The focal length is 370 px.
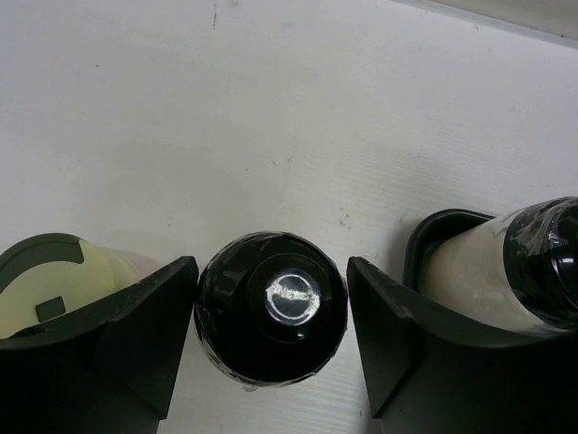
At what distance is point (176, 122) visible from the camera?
265mm

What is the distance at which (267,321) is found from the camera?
0.121 metres

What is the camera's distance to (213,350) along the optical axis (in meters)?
0.127

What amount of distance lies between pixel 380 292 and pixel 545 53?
1.143ft

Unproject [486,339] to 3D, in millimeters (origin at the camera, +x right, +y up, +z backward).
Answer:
(35, -22, -64)

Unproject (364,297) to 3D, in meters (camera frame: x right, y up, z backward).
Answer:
(0.024, -0.026, -0.119)

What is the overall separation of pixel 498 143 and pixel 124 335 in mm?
309

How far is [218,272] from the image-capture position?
13.4 centimetres

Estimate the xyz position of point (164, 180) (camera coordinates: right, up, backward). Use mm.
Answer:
(-87, 26, -252)

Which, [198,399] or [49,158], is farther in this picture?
[49,158]

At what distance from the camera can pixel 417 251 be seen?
0.782ft

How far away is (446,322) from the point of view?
3.13 inches

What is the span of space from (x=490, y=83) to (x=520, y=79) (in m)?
0.029

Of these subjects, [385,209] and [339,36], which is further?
[339,36]

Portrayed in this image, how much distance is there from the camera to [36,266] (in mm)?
126

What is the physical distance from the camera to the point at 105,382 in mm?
76

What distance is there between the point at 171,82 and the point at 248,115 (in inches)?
2.48

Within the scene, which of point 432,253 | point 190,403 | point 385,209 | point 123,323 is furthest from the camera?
point 385,209

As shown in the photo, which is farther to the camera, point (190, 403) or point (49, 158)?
point (49, 158)

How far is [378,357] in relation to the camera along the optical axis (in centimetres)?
10.1

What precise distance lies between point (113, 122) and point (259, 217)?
0.413 feet

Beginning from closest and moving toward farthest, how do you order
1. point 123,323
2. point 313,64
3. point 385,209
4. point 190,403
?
point 123,323 → point 190,403 → point 385,209 → point 313,64

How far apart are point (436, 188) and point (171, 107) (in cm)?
20.7
